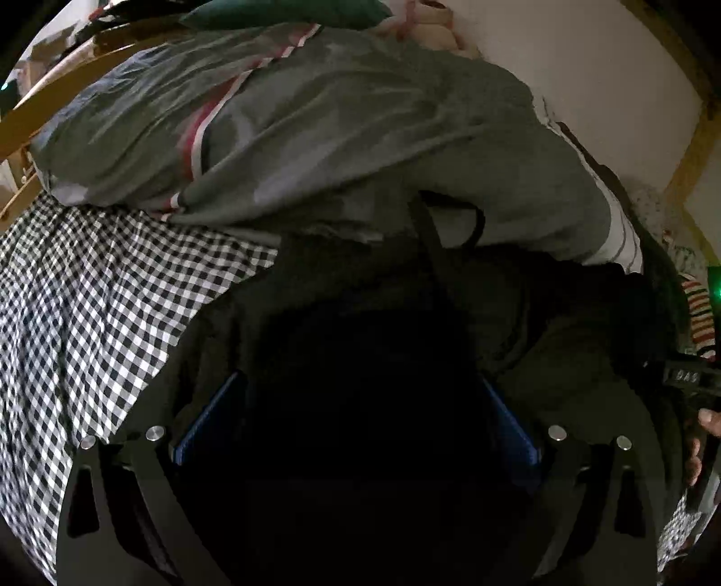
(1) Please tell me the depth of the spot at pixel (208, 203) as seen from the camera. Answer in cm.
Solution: Roughly 21.3 centimetres from the viewpoint.
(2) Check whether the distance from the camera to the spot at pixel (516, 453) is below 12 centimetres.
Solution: yes
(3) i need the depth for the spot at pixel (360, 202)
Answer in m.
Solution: 0.209 metres from the camera.
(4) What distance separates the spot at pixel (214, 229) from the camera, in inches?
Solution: 9.1 inches from the camera.
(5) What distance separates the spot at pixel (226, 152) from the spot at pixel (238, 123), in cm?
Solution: My estimate is 2.8 centimetres.
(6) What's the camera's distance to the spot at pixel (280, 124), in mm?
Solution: Depth: 187 millimetres.
